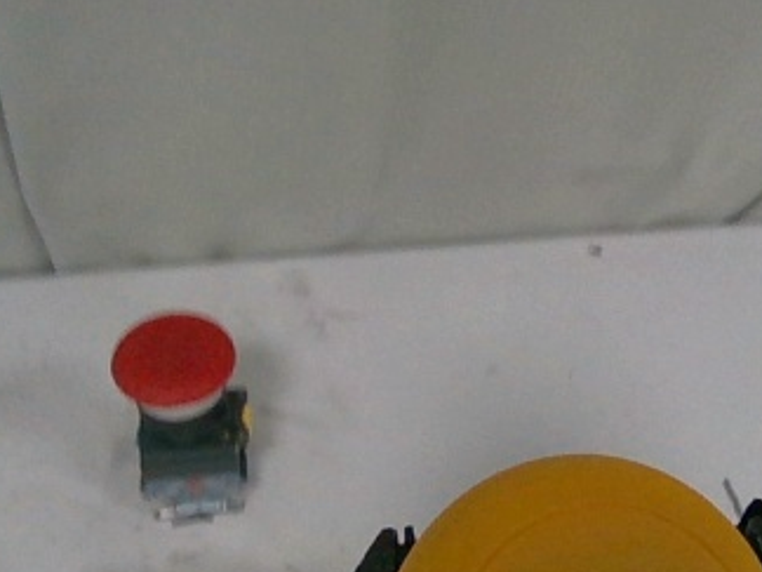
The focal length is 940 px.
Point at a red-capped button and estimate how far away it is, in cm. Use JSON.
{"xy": [172, 361], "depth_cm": 29.5}
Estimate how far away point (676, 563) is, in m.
0.08
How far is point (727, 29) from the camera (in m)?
0.36
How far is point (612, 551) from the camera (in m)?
0.08
